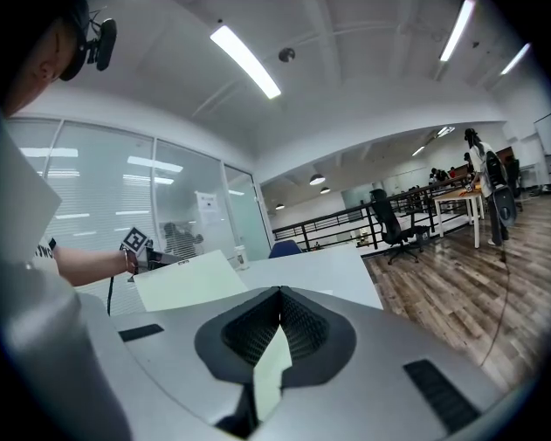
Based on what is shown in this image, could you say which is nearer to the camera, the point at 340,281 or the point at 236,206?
the point at 340,281

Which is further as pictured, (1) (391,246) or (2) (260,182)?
(2) (260,182)

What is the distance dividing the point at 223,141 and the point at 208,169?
80.2cm

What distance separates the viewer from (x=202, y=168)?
1589 millimetres

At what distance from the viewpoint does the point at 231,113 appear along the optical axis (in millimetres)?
2071

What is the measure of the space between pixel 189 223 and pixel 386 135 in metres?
3.382

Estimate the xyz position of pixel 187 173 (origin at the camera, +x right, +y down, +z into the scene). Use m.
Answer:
(-1.057, -0.565, 1.375)

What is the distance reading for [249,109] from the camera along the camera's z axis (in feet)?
6.936

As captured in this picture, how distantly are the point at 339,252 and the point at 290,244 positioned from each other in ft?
2.789

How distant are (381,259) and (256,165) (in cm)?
306.4

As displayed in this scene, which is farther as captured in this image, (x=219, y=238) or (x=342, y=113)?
(x=342, y=113)

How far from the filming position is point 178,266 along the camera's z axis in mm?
333

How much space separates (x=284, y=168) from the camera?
2.604 metres

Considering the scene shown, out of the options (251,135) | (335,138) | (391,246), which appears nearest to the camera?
(391,246)

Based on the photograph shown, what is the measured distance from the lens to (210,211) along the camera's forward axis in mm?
1578

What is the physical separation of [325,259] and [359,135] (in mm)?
2516

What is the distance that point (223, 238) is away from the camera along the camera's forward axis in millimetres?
1691

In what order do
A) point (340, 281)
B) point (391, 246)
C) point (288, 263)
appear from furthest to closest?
point (391, 246), point (288, 263), point (340, 281)

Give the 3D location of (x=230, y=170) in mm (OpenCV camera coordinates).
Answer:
(-787, -861, 2150)

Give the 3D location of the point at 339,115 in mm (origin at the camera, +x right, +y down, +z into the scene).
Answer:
(1234, -2068, 2039)

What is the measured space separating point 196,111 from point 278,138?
66.65 inches

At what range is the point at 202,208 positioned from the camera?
4.882 ft

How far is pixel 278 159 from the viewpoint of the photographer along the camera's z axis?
264.7cm
